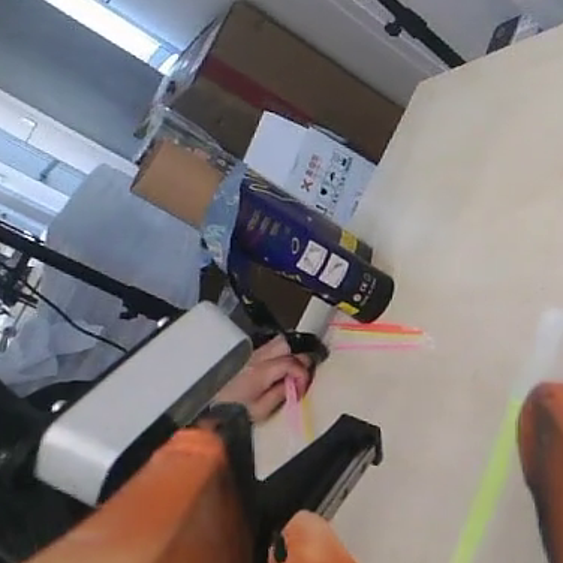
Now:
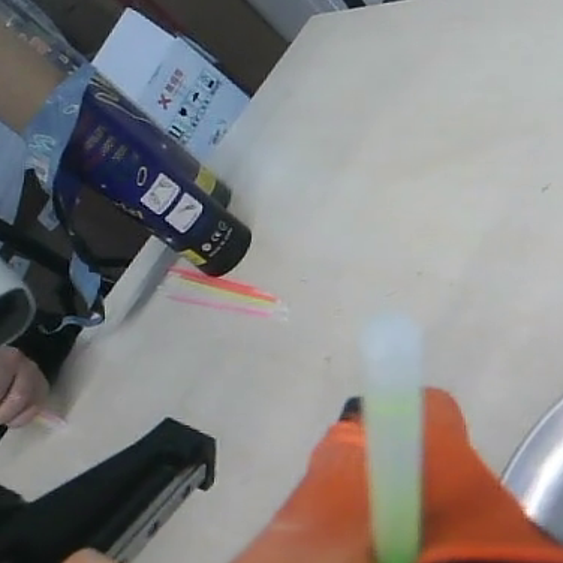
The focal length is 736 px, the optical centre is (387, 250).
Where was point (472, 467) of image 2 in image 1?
on the gripper
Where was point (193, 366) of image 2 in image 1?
[362, 402]
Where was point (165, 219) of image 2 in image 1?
[319, 279]
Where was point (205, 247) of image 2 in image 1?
[356, 298]
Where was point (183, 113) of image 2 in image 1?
[324, 192]
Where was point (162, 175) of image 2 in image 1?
[311, 242]
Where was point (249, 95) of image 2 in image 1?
[375, 163]
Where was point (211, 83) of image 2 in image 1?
[344, 161]
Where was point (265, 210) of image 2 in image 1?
[402, 258]
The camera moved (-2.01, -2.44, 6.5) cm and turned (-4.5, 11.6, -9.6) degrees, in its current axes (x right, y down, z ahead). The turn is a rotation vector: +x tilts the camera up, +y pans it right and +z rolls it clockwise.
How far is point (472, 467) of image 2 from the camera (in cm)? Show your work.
In image 1: it moves with the camera, so can't triangulate
Depth ≈ 9.1 cm
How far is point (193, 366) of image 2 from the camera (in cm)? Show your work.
In image 1: (362, 402)
Lens distortion: small
Without the rotation = (362, 402) rotated by (4.5, -11.6, 9.6) degrees = (191, 327)
Parallax in y = 327 − 366 = -39 px
Pixels from centre = 327 − 250 = 77 px
Depth = (focal length × move down − pixels from centre × move ahead) / parallax = (736 × (-2.44) − 77 × 6.5) / (-39) = (-1795.84 − 500.5) / (-39) = -2296.34 / (-39) = 58.9 cm
